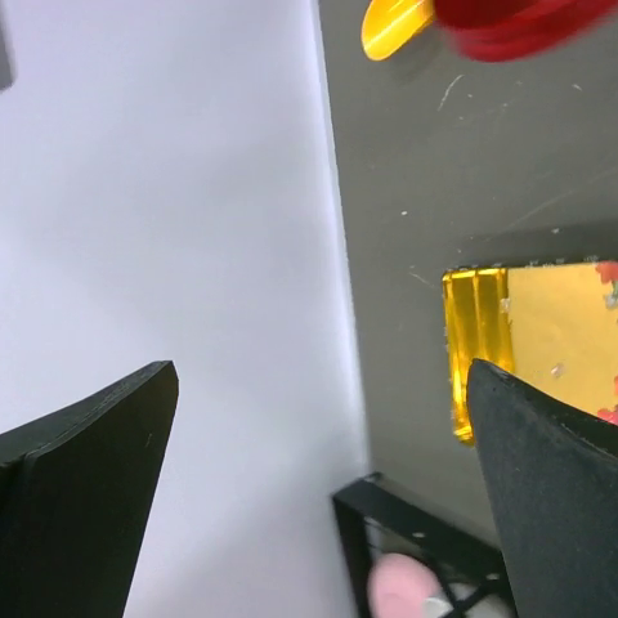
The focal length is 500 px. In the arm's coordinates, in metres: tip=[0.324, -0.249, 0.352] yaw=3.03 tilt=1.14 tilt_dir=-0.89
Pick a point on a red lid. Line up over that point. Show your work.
Red lid: pixel (493, 31)
Spot straight below the gripper: right of the image
Offset right in the image ~ 0.025 m (measured in the arm's xy plane; from this camera angle, the point appears left of the landing spot)
Offset up in the image ~ 0.095 m
Image right, in the arm's axes = (cos(yaw), sin(yaw)) = (cos(3.03), sin(3.03)) = (-0.994, 0.111)
Image up, in the arm's axes = (-sin(yaw), cos(yaw)) = (-0.111, -0.994)
Move = offset right * image right + offset up * image up = 0.025 * (-0.994, 0.111) + 0.095 * (-0.111, -0.994) = (-0.035, -0.092) m
New position = tip + move = (0.324, -0.249) + (-0.035, -0.092) = (0.289, -0.341) m
Distance to move = sqrt((-0.035)**2 + (-0.092)**2) = 0.098 m
Lined up to begin with (within 0.02 m)? 0.098 >= 0.02, so no
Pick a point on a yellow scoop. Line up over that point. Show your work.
Yellow scoop: pixel (393, 22)
Spot straight below the gripper: right of the image
Offset right in the image ~ -0.278 m
Offset up in the image ~ 0.228 m
Image right, in the arm's axes = (cos(yaw), sin(yaw)) = (cos(3.03), sin(3.03)) = (-0.994, 0.111)
Image up, in the arm's axes = (-sin(yaw), cos(yaw)) = (-0.111, -0.994)
Move = offset right * image right + offset up * image up = -0.278 * (-0.994, 0.111) + 0.228 * (-0.111, -0.994) = (0.251, -0.257) m
New position = tip + move = (0.324, -0.249) + (0.251, -0.257) = (0.575, -0.506) m
Distance to move = sqrt(0.251**2 + (-0.257)**2) = 0.359 m
Lined up to begin with (within 0.02 m)? 0.359 >= 0.02, so no
